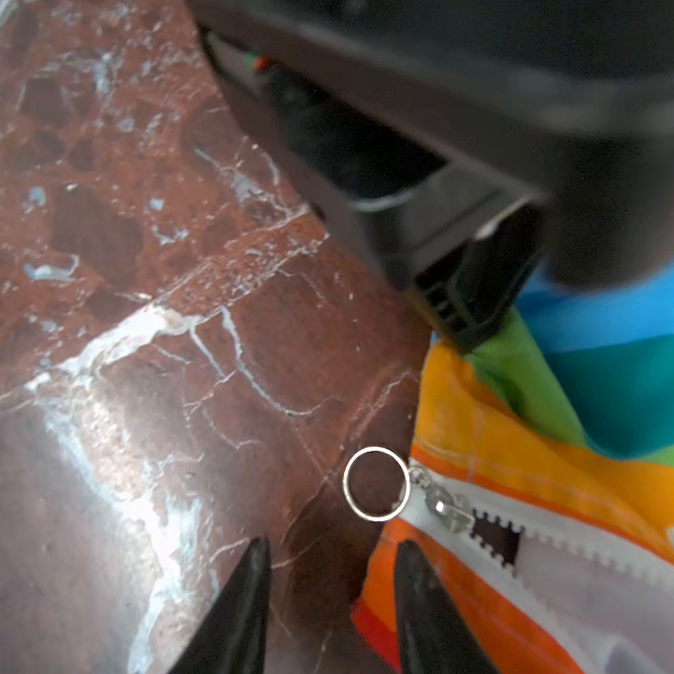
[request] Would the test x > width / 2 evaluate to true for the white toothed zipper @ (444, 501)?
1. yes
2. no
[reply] 1. yes
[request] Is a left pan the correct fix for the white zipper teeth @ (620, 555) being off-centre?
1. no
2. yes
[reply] 1. no
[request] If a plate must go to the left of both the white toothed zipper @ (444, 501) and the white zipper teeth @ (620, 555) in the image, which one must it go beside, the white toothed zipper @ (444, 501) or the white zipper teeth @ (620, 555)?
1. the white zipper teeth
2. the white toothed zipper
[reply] 2. the white toothed zipper
